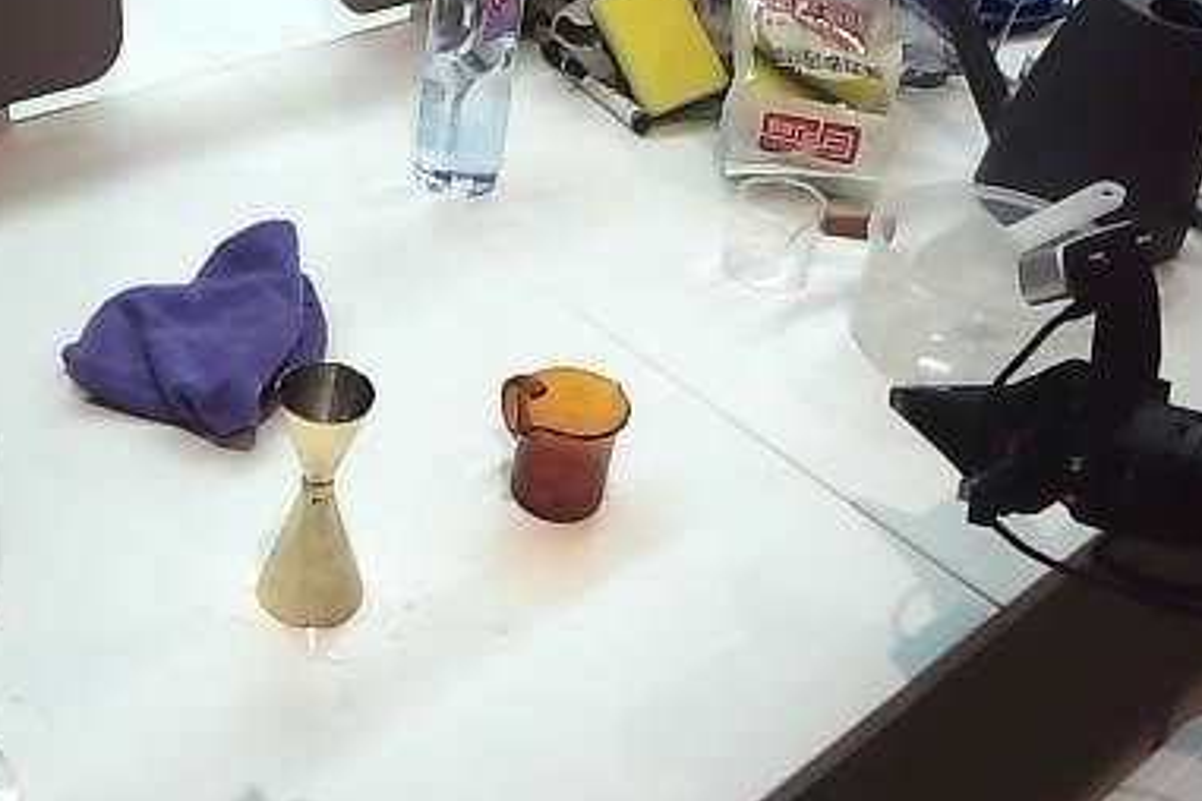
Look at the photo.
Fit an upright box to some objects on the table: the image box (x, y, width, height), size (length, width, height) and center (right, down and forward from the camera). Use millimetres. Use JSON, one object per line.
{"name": "gold metal jigger", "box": [256, 363, 119, 265], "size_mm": [47, 42, 122], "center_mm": [-131, 49, 656]}

